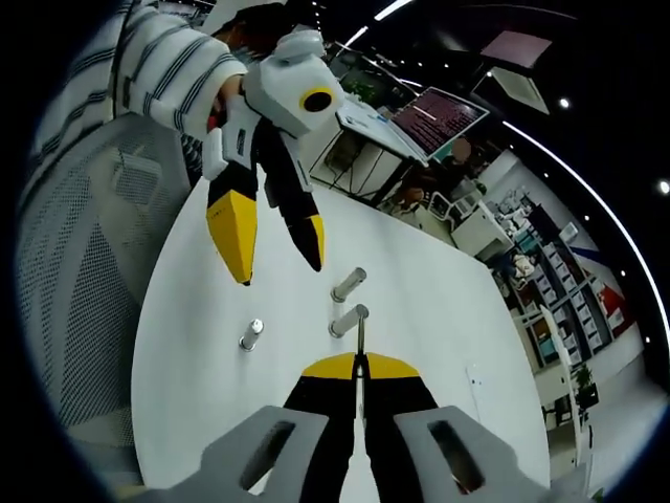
**How much further from the camera does the spot at pixel (508, 250) appear to be than the spot at pixel (180, 188) in meters?**
roughly 2.92 m

**Camera-to-spot at pixel (461, 211) range in meters?**
roughly 3.21 m

**For my depth test, please say which of the spot at pixel (352, 157) and the spot at pixel (218, 328) is the farther object.**
the spot at pixel (352, 157)

**Estimate the distance that separates the spot at pixel (352, 157) and the spot at pixel (461, 211). In meters, please.**
roughly 2.00 m

**What distance separates the spot at pixel (336, 306) from the camera in meters?**
roughly 0.32 m

**How far back from the lens is the spot at pixel (471, 221) in meters?**
roughly 3.11 m

